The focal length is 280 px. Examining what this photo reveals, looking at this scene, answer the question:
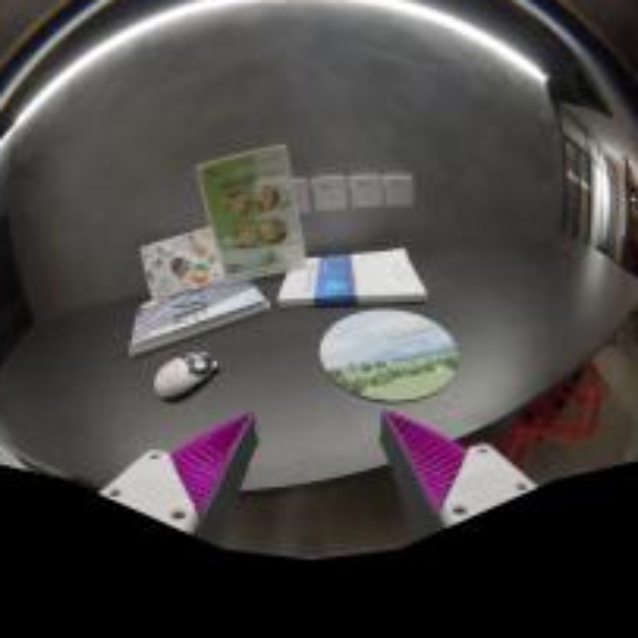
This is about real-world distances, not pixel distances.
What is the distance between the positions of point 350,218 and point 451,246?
36.9 cm

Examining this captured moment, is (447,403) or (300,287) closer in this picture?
(447,403)

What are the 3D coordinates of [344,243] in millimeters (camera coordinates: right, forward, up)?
(72, 759, 214)

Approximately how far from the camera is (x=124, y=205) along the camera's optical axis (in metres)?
0.566

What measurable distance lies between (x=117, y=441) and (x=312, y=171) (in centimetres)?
71.8

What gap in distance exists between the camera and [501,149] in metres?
0.677

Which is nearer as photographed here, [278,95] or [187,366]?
[187,366]

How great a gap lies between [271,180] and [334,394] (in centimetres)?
48.5

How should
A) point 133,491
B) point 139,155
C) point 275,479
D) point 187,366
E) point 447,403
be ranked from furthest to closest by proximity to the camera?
point 139,155, point 187,366, point 447,403, point 275,479, point 133,491

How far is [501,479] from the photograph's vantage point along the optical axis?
0.223ft

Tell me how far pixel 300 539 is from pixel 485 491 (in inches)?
45.19

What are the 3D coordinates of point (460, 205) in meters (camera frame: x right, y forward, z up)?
(0.470, 0.765, 0.368)

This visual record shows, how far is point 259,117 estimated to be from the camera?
0.543m

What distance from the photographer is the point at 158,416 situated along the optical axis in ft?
1.049

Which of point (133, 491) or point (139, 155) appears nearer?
point (133, 491)

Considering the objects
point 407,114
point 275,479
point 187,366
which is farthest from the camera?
point 407,114

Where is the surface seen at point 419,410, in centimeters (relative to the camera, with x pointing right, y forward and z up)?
(12.3, 30.7, -11.1)

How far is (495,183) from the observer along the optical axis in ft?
2.431

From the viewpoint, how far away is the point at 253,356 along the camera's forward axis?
0.429 m

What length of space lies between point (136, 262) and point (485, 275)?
0.966m

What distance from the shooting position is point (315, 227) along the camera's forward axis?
722 millimetres

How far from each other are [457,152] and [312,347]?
76.5 cm

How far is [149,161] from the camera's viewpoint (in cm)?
52.9
